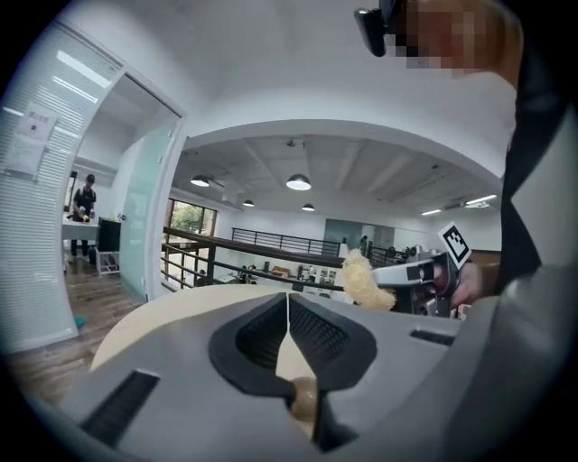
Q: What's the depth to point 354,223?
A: About 484 cm
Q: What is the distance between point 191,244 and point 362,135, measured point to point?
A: About 474 cm
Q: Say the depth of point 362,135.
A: About 91 cm
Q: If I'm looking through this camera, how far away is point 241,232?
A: About 522 cm
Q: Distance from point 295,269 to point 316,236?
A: About 151 cm
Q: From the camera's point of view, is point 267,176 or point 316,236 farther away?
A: Point 316,236
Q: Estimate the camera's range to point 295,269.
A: About 518 cm
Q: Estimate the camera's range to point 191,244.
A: About 373 cm
